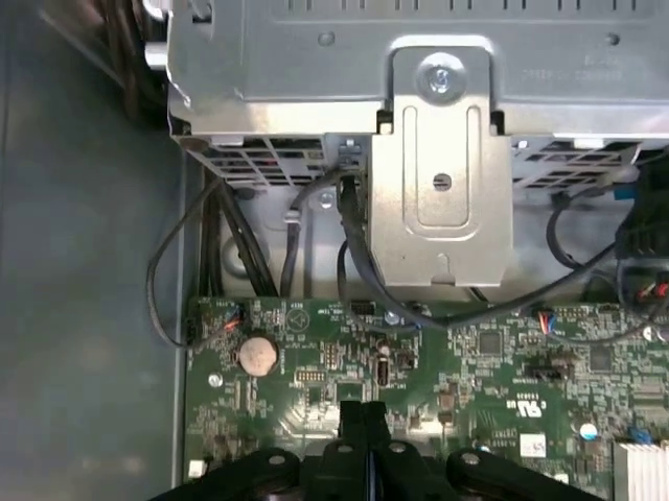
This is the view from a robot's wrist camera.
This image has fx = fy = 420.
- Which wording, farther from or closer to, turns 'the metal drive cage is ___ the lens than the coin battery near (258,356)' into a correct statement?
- Closer to
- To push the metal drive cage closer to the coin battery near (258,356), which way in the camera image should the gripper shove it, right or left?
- Left
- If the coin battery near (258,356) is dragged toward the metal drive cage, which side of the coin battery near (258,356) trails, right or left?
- Left
